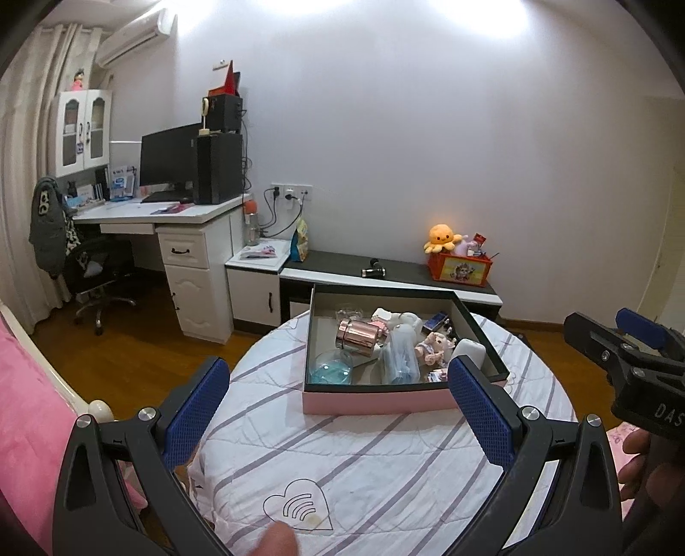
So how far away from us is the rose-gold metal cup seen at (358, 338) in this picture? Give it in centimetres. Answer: 34.8 centimetres
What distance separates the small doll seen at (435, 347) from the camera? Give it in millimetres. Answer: 377 millimetres
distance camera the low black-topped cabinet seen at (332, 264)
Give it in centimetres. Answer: 143.2 centimetres
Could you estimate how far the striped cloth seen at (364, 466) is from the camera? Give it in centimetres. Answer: 23.6 centimetres
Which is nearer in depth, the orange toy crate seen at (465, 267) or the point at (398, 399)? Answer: The point at (398, 399)
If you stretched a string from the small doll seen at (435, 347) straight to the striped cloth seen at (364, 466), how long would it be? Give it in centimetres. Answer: 21.2 centimetres
